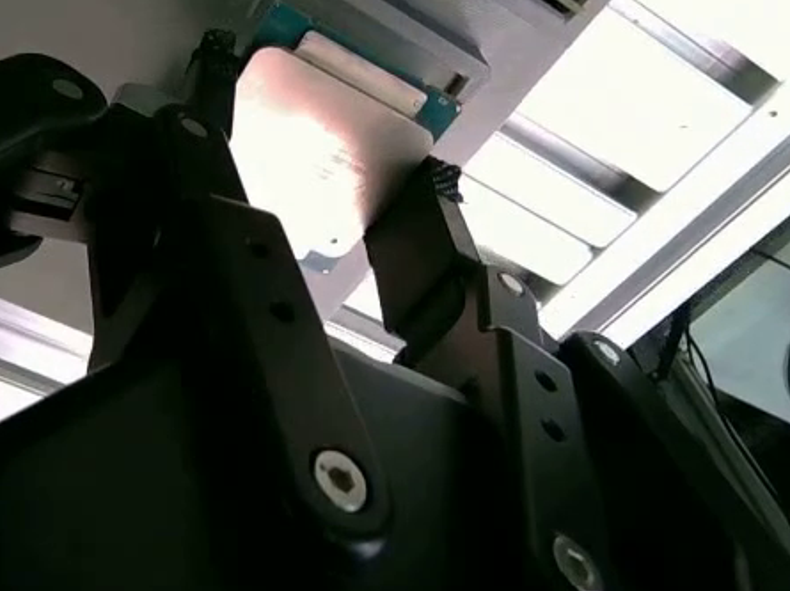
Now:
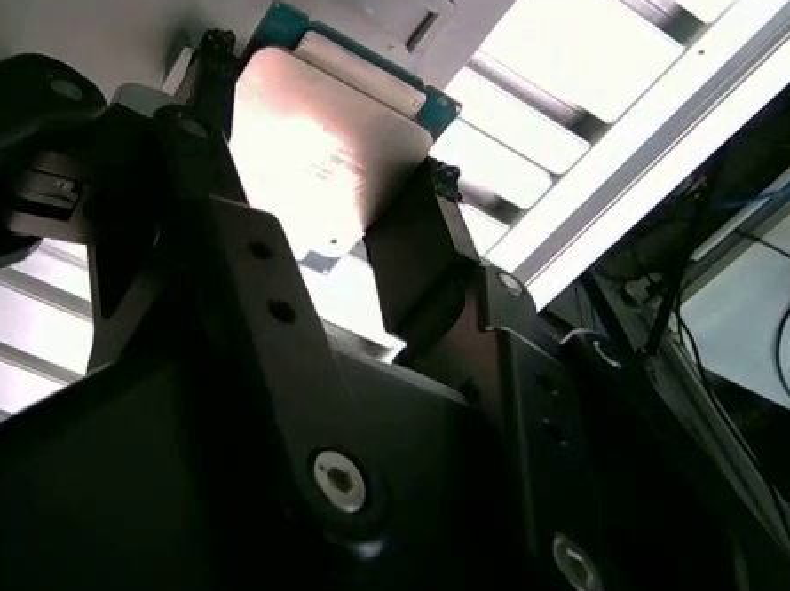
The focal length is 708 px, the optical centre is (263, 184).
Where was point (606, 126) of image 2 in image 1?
[657, 195]
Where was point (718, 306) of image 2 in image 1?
[728, 324]
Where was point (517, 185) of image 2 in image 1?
[550, 258]
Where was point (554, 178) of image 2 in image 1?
[595, 251]
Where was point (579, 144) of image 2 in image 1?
[623, 214]
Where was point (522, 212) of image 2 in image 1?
[557, 287]
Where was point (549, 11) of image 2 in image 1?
[595, 68]
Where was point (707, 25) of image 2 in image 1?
[779, 83]
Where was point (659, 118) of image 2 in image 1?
[718, 186]
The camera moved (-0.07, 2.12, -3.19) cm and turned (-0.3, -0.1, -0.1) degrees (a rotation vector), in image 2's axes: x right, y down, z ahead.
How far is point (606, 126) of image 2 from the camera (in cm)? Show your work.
In image 1: (657, 195)
Lens distortion: small
With the camera's turn undone = (657, 195) rotated by (0.3, 0.1, 0.1) degrees = (659, 192)
Parallax in y = 192 − 126 = 66 px
Pixels from centre = 192 − 184 = 8 px
Depth = (focal length × move down − pixels from centre × move ahead) ÷ parallax = (708 × 2.12 − 8 × (-3.19)) ÷ 66 = (1500.96 − (-25.52)) ÷ 66 = 1526.48 ÷ 66 = 23.1 cm
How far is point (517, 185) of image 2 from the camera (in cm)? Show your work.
In image 1: (550, 258)
Lens distortion: small
With the camera's turn undone = (550, 258) rotated by (0.3, 0.1, 0.1) degrees = (551, 255)
Parallax in y = 255 − 185 = 70 px
Pixels from centre = 255 − 184 = 71 px
Depth = (focal length × move down − pixels from centre × move ahead) ÷ parallax = (708 × 2.12 − 71 × (-3.19)) ÷ 70 = (1500.96 − (-226.49)) ÷ 70 = 1727.45 ÷ 70 = 24.7 cm
